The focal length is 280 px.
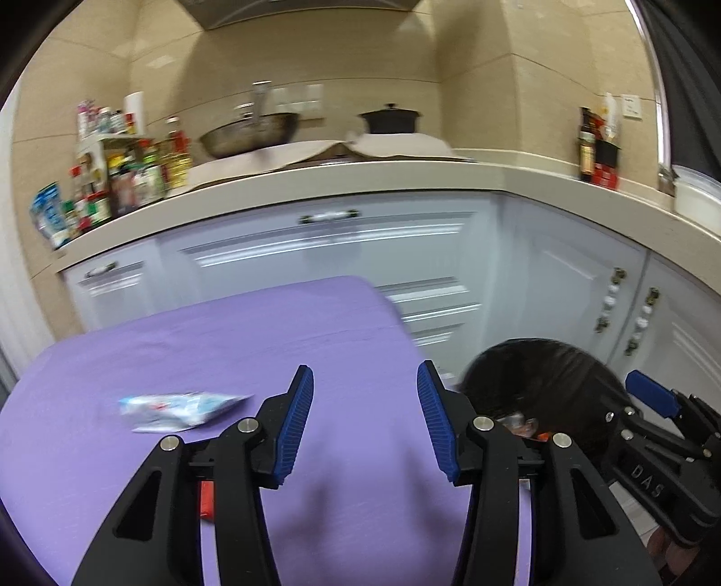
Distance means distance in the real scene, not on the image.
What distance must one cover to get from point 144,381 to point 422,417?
12.19 inches

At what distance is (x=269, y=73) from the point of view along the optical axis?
740mm

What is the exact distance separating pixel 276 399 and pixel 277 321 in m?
0.260

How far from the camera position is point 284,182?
0.471 m

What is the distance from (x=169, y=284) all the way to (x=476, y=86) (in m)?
1.079

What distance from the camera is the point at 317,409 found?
0.217 meters

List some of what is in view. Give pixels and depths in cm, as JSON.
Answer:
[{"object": "beige counter", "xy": [361, 180], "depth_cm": 49.7}, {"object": "blue-and-white crumpled wrapper", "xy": [178, 411], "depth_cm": 18.2}, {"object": "wok", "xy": [250, 133], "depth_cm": 56.2}, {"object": "purple tablecloth", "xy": [225, 343], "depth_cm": 30.3}, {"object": "black pot", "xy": [390, 118], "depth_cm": 67.0}]

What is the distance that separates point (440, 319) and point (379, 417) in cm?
55.7

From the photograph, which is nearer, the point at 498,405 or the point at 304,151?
the point at 498,405

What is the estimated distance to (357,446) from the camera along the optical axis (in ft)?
0.606

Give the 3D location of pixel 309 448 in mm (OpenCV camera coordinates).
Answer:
(-41, 109, 183)

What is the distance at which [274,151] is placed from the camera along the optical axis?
557 mm

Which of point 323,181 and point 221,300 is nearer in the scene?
point 221,300

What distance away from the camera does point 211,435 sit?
0.190m

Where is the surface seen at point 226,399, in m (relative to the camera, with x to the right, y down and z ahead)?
(-0.119, 0.083, 0.207)

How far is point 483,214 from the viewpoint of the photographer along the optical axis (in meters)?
0.599

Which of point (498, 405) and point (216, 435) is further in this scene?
point (498, 405)

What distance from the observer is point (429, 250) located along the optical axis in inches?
24.48
